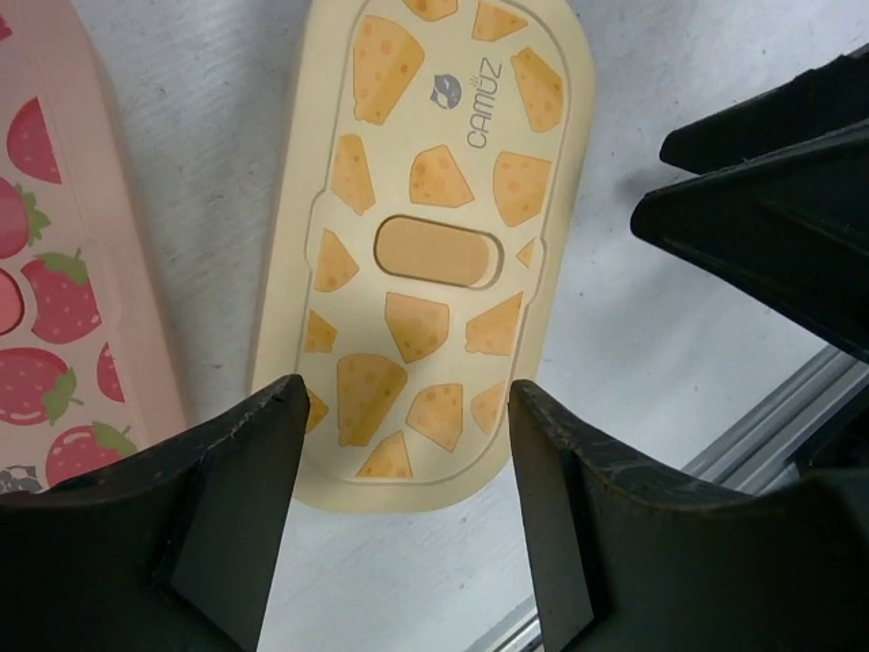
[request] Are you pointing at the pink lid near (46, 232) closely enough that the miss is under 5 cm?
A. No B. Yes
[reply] A
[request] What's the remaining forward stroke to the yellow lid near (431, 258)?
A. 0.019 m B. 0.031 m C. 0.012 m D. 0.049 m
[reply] D
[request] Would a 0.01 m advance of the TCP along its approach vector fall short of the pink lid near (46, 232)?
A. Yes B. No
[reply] A
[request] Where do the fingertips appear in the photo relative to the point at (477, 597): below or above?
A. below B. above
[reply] B
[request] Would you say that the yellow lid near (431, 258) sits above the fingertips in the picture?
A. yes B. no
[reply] A
